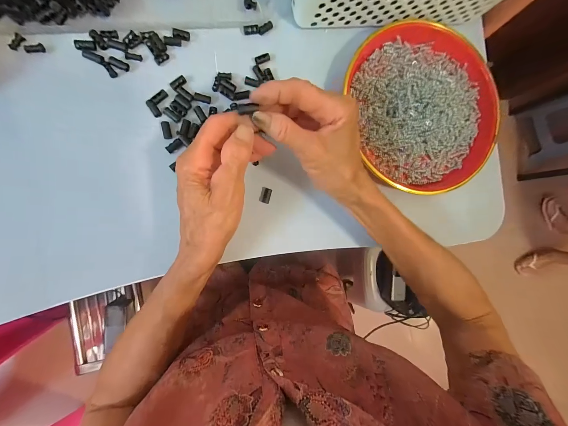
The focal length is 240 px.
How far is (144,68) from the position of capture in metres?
0.272

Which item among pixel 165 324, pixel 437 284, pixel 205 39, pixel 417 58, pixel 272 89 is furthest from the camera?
pixel 417 58

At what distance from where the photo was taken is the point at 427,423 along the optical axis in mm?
174

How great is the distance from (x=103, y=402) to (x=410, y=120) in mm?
459

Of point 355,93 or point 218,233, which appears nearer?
point 218,233

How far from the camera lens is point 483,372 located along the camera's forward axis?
21.1 centimetres

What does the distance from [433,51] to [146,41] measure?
0.370 meters

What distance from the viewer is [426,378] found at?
0.190 m

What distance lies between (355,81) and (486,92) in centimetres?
18.8

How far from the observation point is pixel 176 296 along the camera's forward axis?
224 mm

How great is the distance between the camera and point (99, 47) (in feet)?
0.844

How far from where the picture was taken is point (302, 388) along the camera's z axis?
0.574 feet

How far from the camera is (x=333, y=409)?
6.24 inches

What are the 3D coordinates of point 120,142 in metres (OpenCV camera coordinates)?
(-0.274, -0.119, 0.404)

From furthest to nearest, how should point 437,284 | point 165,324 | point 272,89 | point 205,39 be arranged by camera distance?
point 205,39 → point 437,284 → point 165,324 → point 272,89

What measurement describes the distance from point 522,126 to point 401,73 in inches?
66.20

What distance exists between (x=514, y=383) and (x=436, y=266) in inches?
4.14

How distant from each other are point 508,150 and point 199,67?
6.211ft

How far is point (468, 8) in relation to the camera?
313mm

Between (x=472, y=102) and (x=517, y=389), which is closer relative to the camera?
(x=517, y=389)

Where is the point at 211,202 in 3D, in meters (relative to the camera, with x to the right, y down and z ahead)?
(-0.056, -0.008, 0.185)

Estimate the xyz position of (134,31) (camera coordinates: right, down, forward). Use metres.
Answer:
(-0.165, -0.200, 0.265)

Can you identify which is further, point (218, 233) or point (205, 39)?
point (205, 39)
